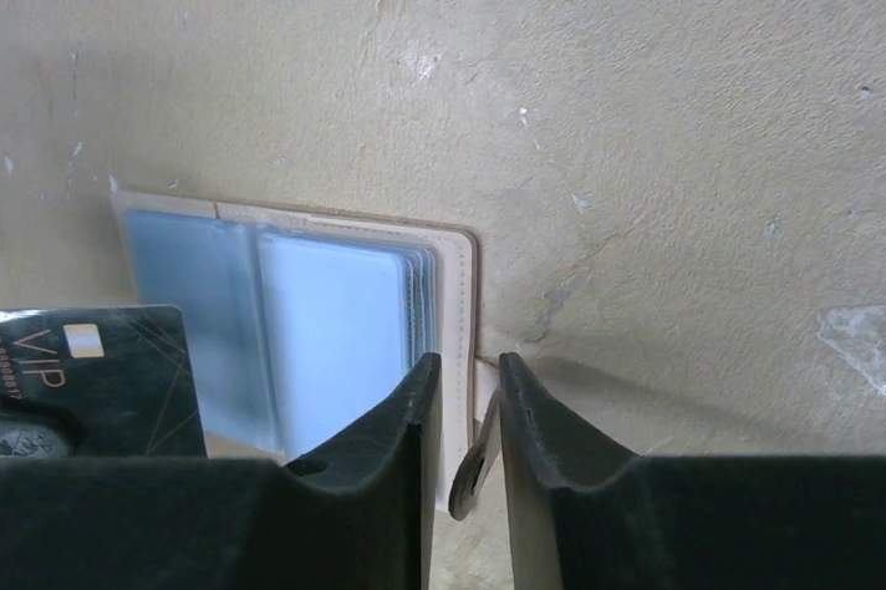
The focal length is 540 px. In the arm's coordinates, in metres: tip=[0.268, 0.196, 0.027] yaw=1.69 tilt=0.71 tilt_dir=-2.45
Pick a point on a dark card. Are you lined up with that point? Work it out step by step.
Dark card: at (97, 361)
Spot straight below the gripper: (496, 339)
Error right in the picture ~ -0.109 m
Error up in the picture ~ -0.006 m
Picture right, in the arm's axes = (cos(yaw), sin(yaw)) = (cos(1.69), sin(1.69)) = (-0.119, 0.993)
Picture up, in the arm's axes = (-sin(yaw), cos(yaw)) = (-0.993, -0.119)
Move = error right * picture right + error up * picture up = -0.109 * (-0.119, 0.993) + (-0.006) * (-0.993, -0.119) = (0.019, -0.108) m
New position = tip + move = (0.268, 0.196) + (0.019, -0.108) = (0.287, 0.088) m
Length of the move = sqrt(0.019**2 + (-0.108)**2) = 0.110 m
Lined up (within 0.02 m)? 0.110 >= 0.02, so no
